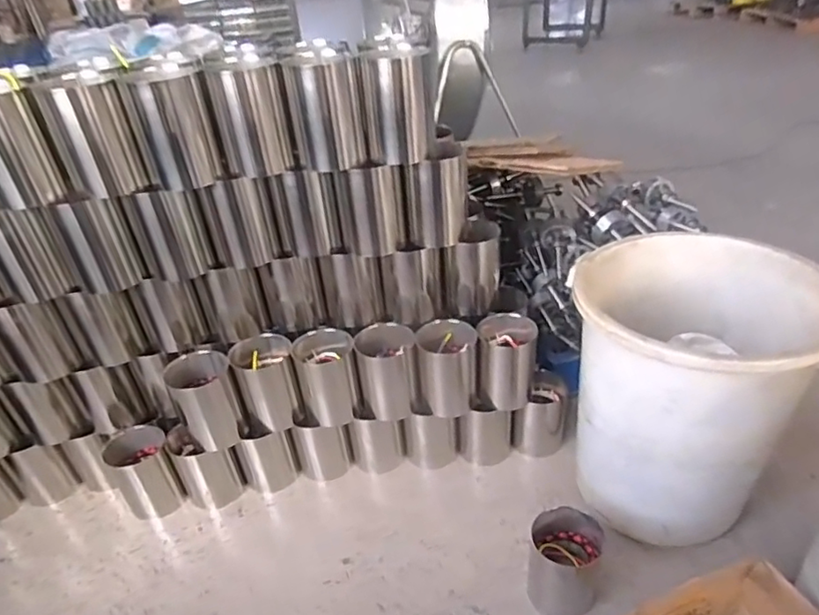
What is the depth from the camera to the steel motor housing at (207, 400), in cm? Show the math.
Edges: (191, 351), (216, 450)
True span across the view ≈ 20.5 cm
Apparent span = sqrt((216 - 191)^2 + (450 - 351)^2) = 102 px
Focal length ≈ 580 px
Depth = focal length * true span / apparent span = 580 * 20.5 / 102 = 116.6 cm
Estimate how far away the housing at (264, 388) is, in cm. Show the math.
Edges: (259, 334), (274, 432)
True span across the view ≈ 20.5 cm
Apparent span = sqrt((274 - 259)^2 + (432 - 334)^2) = 99 px
Depth = focal length * true span / apparent span = 580 * 20.5 / 99 = 120.1 cm
